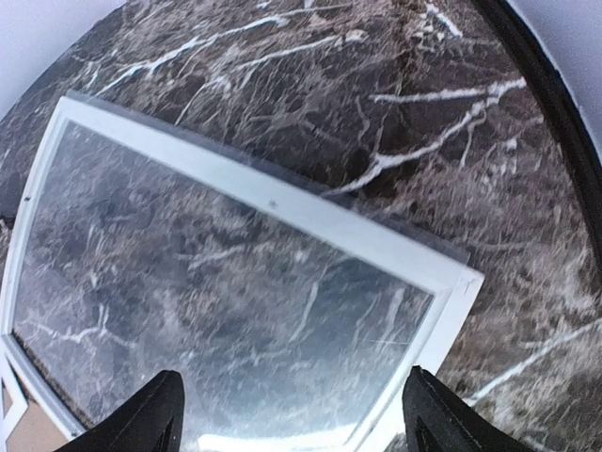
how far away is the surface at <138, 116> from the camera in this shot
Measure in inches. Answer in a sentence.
The surface at <138, 116> lies at roughly 10.2in from the camera.
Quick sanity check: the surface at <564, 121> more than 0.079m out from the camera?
Yes
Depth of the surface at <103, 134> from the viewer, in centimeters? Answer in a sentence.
The estimated depth of the surface at <103, 134> from the camera is 27.1cm.
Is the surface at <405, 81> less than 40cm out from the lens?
Yes
